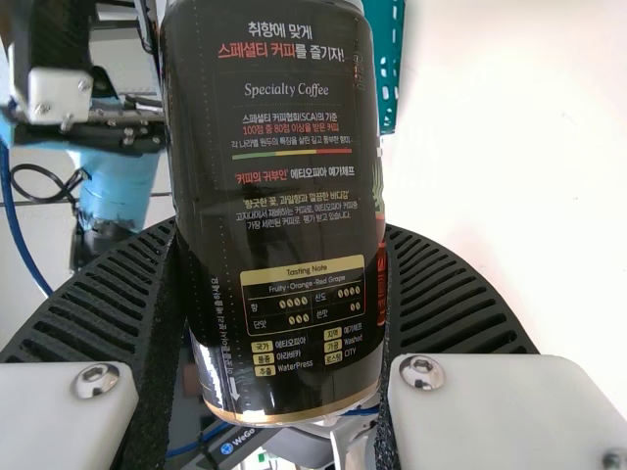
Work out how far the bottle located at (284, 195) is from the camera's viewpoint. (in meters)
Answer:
around 0.09 metres
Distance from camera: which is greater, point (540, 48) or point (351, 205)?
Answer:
point (540, 48)
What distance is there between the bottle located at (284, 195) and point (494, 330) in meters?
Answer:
around 0.05 metres
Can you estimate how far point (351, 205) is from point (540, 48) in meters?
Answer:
around 0.29 metres
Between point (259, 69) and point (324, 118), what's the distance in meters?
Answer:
around 0.02 metres
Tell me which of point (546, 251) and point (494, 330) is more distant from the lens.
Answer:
point (546, 251)
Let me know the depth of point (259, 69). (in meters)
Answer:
around 0.09 metres
